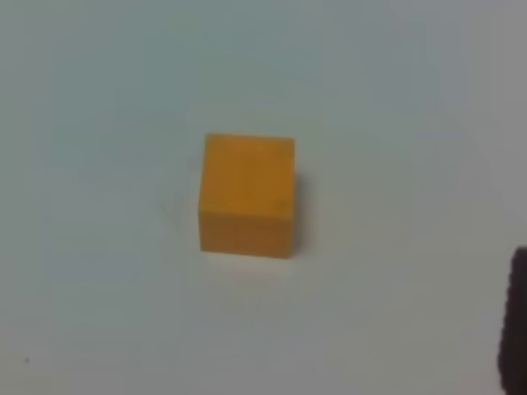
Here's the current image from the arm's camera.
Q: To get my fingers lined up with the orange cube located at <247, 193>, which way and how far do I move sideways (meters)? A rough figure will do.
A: right: 0.04 m
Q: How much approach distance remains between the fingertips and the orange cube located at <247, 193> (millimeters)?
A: 220 mm
